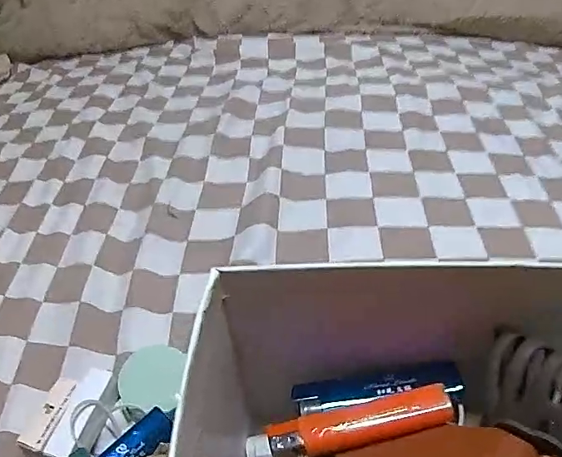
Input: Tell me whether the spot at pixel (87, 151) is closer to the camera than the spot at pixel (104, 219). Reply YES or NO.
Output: NO
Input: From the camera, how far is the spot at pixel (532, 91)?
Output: 23.4 inches
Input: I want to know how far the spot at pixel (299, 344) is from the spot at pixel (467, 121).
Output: 15.4 inches
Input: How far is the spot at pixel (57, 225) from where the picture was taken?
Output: 17.4 inches
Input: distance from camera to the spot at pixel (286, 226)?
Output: 16.2 inches
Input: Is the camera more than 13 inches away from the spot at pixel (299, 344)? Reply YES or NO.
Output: NO
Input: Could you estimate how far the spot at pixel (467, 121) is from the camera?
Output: 20.7 inches
